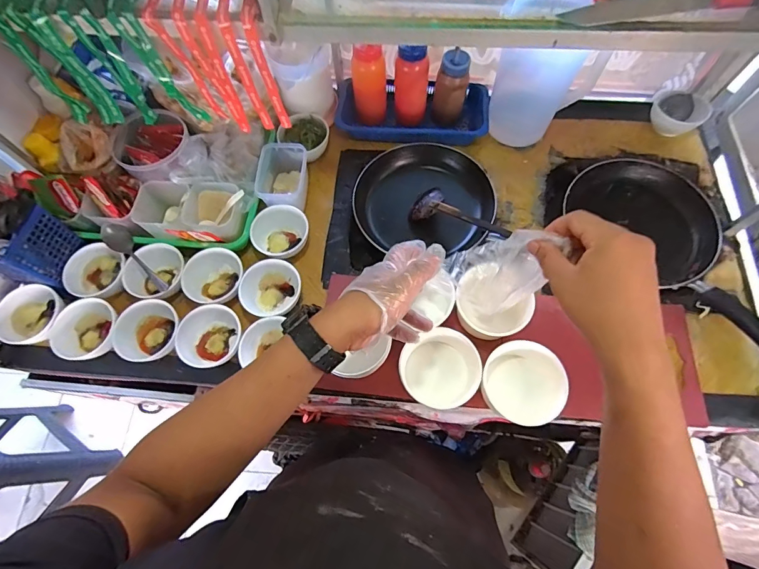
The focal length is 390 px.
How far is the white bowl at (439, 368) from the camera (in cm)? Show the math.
Endpoints: (398, 368), (482, 368)
Actual size ≈ 11.8 cm
Apparent size = 482 − 398 = 84 px
Distance = focal length × actual size / apparent size = 390 × 11.8 / 84 = 54.8 cm
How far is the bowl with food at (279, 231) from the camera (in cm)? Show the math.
Endpoints: (249, 231), (308, 231)
Actual size ≈ 9.9 cm
Apparent size = 308 − 249 = 59 px
Distance = focal length × actual size / apparent size = 390 × 9.9 / 59 = 65.4 cm
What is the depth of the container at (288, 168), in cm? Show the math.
Endpoints: (279, 142), (279, 205)
Actual size ≈ 10.8 cm
Apparent size = 205 − 142 = 63 px
Distance = focal length × actual size / apparent size = 390 × 10.8 / 63 = 66.9 cm
